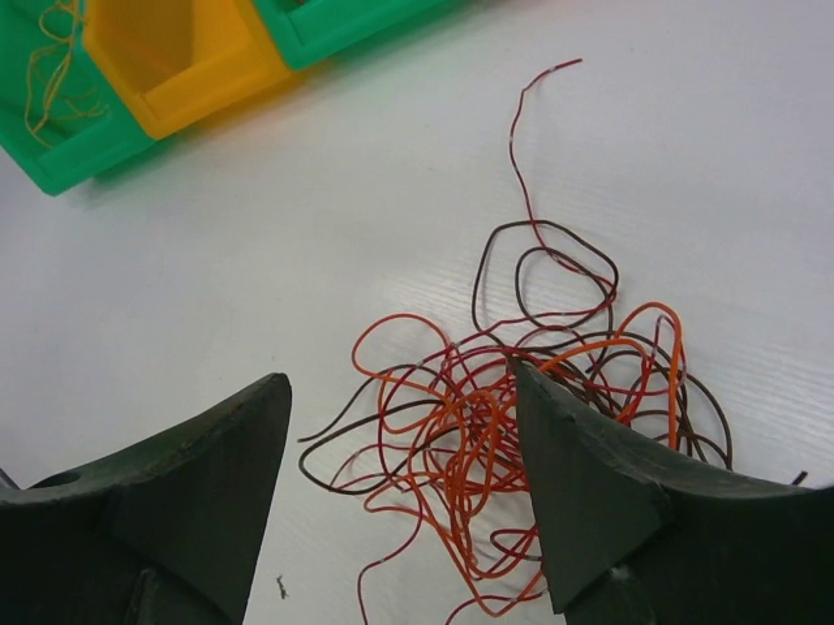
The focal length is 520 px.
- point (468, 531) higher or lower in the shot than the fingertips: Lower.
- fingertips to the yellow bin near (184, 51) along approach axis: 329 millimetres.
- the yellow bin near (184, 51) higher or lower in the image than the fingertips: Higher.
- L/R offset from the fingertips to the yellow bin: Left 175 millimetres.
